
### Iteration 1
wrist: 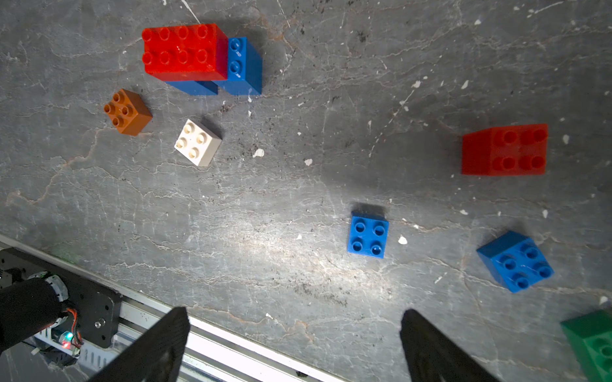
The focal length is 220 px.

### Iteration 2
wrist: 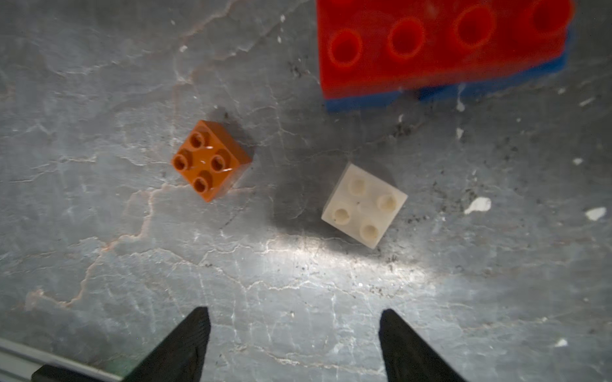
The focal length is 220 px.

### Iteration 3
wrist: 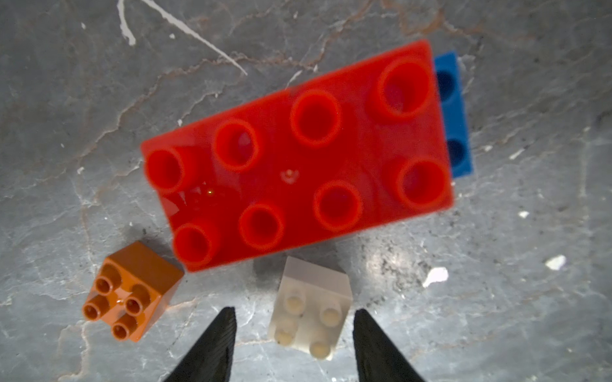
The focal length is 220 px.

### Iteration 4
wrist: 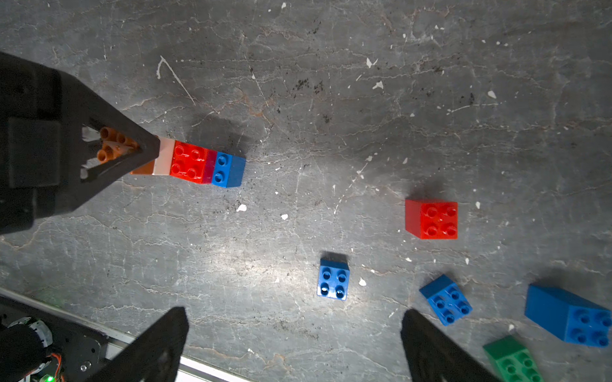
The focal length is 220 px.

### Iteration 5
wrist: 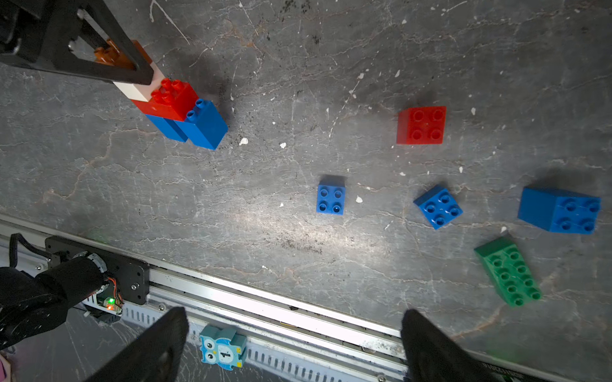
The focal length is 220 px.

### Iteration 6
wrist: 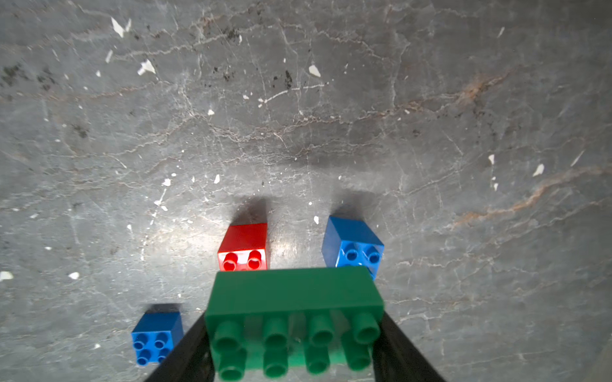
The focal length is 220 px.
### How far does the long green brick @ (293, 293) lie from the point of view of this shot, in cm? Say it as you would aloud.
eight centimetres

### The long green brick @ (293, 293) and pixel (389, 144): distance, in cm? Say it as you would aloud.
fourteen centimetres

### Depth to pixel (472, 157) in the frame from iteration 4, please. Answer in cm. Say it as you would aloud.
twenty-four centimetres

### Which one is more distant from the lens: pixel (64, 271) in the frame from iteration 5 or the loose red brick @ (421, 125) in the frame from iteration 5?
pixel (64, 271) in the frame from iteration 5

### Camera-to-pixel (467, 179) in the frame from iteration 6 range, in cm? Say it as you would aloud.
nineteen centimetres

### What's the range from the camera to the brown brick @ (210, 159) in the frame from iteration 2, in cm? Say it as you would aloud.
twelve centimetres

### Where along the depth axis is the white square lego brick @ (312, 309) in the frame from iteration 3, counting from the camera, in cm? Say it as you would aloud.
nine centimetres

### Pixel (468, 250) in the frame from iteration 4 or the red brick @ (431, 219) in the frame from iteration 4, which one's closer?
the red brick @ (431, 219) in the frame from iteration 4

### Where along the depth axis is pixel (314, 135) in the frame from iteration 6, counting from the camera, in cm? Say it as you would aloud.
seventeen centimetres

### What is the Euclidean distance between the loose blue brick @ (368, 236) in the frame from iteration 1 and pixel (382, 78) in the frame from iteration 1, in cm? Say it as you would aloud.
thirteen centimetres

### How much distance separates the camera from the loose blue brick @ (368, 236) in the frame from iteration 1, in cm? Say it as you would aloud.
nineteen centimetres

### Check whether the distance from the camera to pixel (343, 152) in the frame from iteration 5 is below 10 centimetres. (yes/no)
no

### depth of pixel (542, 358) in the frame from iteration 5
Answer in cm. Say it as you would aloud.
twenty-eight centimetres

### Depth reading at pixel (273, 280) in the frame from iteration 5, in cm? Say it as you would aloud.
thirty-one centimetres

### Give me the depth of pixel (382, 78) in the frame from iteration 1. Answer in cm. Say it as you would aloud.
twenty centimetres

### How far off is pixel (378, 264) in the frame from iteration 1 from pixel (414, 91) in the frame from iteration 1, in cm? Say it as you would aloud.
fifteen centimetres

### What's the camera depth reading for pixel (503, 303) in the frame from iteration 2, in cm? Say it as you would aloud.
thirteen centimetres

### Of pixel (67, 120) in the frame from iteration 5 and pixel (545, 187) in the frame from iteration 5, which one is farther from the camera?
pixel (67, 120) in the frame from iteration 5

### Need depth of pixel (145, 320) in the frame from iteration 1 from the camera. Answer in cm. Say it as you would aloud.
twenty-six centimetres

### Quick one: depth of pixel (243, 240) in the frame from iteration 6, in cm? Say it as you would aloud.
sixteen centimetres

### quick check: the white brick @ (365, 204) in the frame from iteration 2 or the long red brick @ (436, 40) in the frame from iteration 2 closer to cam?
the long red brick

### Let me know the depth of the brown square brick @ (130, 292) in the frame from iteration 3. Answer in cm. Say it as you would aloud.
ten centimetres

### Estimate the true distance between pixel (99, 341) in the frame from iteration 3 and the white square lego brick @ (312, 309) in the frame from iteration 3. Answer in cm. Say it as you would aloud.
thirteen centimetres

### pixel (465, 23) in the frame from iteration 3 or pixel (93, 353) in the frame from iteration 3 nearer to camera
pixel (465, 23) in the frame from iteration 3

